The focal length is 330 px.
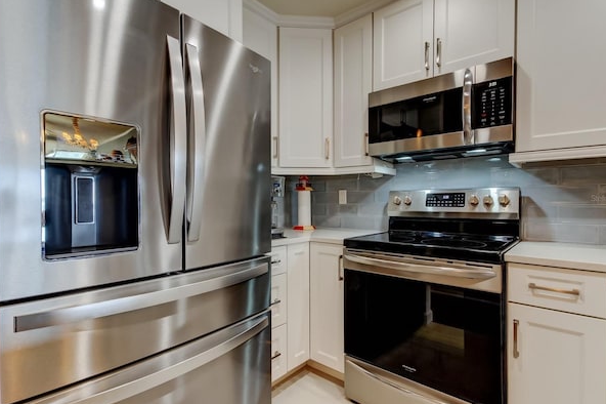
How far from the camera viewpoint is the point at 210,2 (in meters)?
1.44

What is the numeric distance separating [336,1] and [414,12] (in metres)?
0.50

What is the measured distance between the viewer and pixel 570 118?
1.50 meters

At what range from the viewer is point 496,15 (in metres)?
1.67

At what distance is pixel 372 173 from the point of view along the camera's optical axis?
2287 millimetres

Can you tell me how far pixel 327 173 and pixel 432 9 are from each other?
115 cm

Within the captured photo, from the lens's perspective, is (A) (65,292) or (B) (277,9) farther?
(B) (277,9)

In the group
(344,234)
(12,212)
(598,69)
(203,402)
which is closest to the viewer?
(12,212)

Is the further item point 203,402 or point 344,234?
point 344,234

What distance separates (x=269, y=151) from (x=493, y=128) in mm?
1112

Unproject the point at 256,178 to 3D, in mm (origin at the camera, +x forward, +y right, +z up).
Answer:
(1415, -199, 98)

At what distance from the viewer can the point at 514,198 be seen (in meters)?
1.82

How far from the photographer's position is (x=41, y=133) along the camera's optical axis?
82 centimetres

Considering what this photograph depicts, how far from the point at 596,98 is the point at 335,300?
160 centimetres

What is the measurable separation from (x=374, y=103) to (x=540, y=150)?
0.93 metres

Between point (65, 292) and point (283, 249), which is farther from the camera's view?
point (283, 249)

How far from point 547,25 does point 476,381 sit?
5.41ft

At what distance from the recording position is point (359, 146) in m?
2.21

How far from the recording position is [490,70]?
5.43 ft

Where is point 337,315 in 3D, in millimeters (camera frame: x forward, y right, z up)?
(2013, 206, -681)

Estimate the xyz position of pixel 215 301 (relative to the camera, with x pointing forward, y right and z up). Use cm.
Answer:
(124, -33, -37)

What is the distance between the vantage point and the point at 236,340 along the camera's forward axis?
1316mm

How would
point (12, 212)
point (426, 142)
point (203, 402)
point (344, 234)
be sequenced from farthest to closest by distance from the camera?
point (344, 234) → point (426, 142) → point (203, 402) → point (12, 212)
